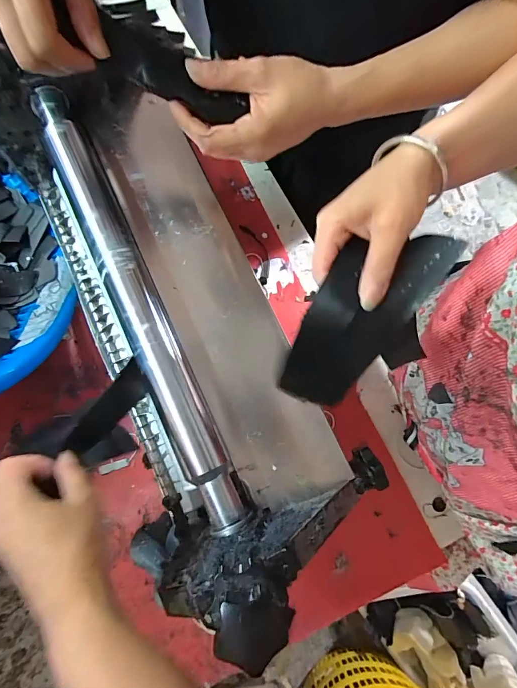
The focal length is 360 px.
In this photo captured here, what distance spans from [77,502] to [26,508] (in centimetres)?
3.0

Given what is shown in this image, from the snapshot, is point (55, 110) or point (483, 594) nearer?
point (55, 110)

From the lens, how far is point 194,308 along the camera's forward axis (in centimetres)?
36.7

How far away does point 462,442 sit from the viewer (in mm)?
357

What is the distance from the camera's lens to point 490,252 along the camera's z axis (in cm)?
30.9

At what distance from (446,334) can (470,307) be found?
4.4 centimetres

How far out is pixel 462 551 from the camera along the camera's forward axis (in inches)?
21.13

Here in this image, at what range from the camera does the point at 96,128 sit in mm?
410

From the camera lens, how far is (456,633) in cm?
105.6

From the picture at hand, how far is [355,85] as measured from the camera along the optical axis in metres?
0.326

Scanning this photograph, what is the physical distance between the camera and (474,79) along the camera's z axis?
0.354 metres

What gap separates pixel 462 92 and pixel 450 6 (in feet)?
0.297

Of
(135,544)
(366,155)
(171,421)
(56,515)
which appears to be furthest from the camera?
(366,155)

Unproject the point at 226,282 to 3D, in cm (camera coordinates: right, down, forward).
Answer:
(-3.7, -6.3, 38.0)

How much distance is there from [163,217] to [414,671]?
147.6 cm

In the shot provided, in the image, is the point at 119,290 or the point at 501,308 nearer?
the point at 501,308

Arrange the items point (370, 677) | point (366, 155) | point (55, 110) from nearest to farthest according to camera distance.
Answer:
1. point (55, 110)
2. point (366, 155)
3. point (370, 677)

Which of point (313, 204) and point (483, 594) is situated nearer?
point (313, 204)

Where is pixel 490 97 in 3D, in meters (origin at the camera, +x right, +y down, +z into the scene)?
(0.169, -0.181, 0.288)

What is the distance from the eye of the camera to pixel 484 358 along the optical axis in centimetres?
28.8

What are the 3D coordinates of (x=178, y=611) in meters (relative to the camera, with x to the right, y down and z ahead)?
(-0.058, 0.193, 0.239)

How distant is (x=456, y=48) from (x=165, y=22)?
0.629 m

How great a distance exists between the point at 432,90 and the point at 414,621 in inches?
52.31
